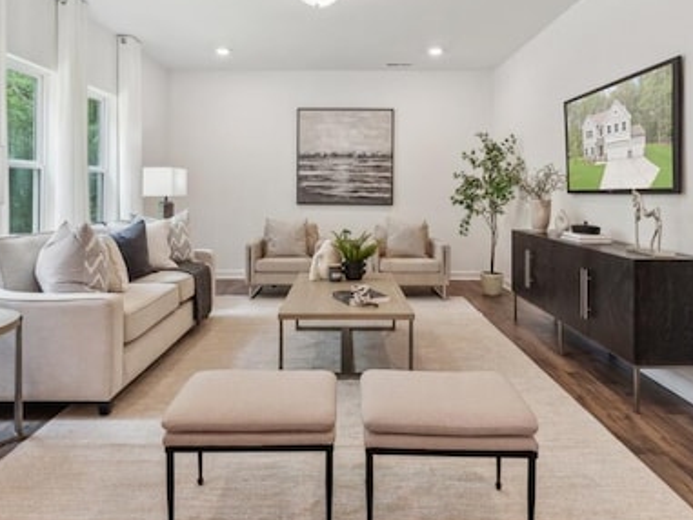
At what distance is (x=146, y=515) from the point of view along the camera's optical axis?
6.45 feet

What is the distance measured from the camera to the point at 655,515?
196 cm

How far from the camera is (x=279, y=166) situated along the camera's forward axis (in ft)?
22.3

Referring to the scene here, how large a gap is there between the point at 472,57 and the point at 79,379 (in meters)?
5.27

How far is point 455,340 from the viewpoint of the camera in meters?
4.17

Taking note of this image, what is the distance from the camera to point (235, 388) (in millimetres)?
1850

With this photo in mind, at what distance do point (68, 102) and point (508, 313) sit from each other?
438cm

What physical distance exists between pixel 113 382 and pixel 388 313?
1.54m

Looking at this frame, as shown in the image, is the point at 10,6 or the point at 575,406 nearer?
the point at 575,406

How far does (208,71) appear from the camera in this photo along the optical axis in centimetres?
670

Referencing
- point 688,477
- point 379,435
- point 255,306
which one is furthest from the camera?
point 255,306

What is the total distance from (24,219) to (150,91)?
2630mm

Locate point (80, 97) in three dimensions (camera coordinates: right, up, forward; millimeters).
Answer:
(-2288, 1413, 4408)

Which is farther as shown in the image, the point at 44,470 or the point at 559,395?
the point at 559,395

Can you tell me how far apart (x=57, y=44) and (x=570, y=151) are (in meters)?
4.41

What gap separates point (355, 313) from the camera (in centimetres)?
315

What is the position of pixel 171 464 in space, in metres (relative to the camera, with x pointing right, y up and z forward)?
(-0.55, -0.64, 1.70)

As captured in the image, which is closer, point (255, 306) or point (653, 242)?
point (653, 242)

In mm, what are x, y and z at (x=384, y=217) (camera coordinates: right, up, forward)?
(493, 562, 6630)

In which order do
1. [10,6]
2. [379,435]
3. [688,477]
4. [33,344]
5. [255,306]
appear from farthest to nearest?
[255,306], [10,6], [33,344], [688,477], [379,435]

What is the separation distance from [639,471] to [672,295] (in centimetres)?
102

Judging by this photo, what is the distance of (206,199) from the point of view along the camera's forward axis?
687cm

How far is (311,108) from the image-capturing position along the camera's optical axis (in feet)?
21.9
